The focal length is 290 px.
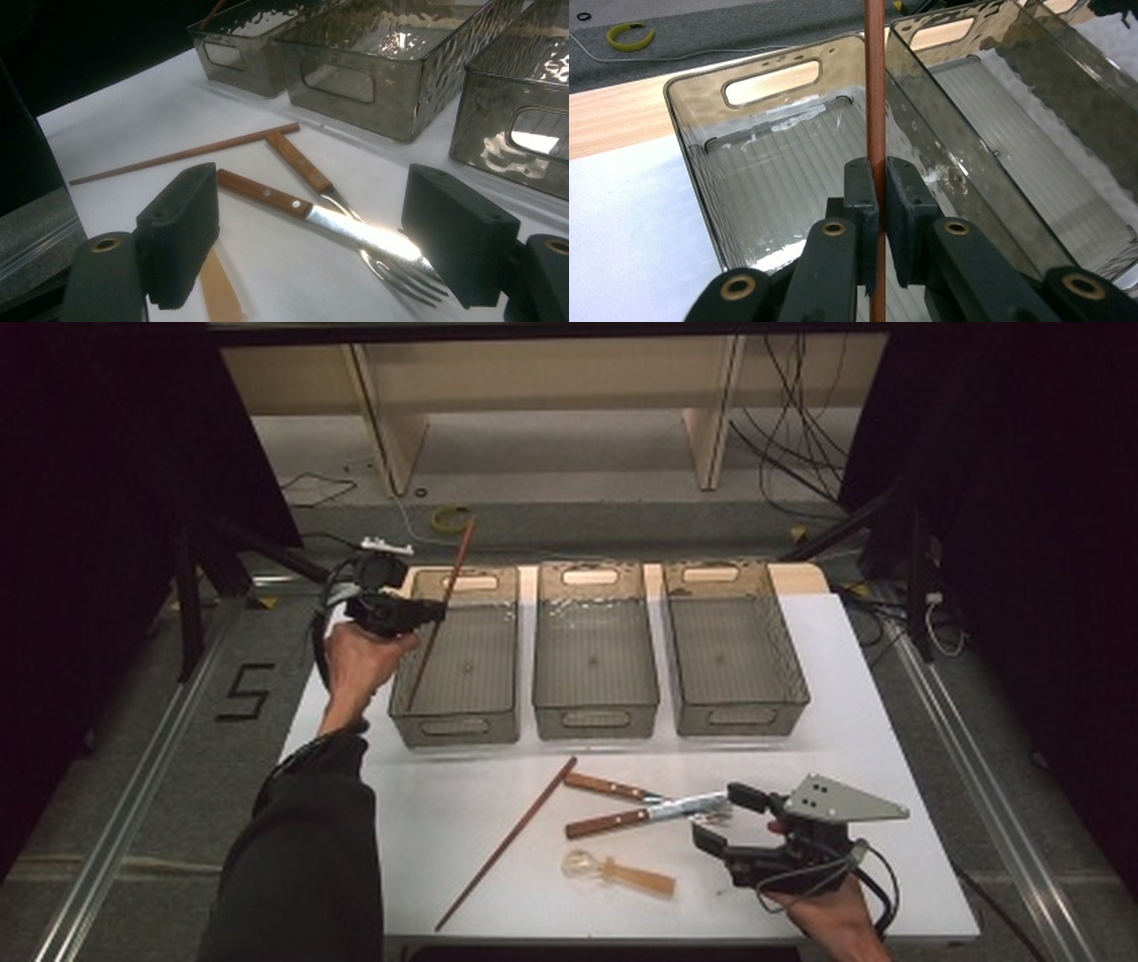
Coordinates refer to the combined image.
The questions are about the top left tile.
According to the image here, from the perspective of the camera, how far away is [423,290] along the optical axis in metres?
0.164

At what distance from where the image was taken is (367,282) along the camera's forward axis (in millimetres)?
174

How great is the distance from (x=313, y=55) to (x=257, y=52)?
0.083m

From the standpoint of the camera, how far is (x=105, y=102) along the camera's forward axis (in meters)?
0.461

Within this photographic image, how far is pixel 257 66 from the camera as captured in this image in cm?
33.9

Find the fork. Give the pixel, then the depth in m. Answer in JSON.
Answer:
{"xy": [304, 169], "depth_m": 0.239}

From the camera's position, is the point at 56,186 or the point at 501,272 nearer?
the point at 501,272

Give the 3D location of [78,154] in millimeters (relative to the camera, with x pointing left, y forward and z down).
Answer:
(254, 359, -11)

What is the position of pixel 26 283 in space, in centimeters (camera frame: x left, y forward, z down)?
(97.3, 109.6, 46.1)

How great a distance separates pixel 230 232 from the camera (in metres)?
0.221

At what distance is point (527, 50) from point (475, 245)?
0.312 m

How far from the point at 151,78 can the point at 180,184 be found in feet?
1.594

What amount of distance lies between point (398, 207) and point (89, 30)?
1.156 metres

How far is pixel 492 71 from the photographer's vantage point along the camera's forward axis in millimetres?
221

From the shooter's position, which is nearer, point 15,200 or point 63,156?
point 63,156

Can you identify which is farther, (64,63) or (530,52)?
(64,63)

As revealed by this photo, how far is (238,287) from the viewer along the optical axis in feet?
0.616

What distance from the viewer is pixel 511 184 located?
0.666 ft
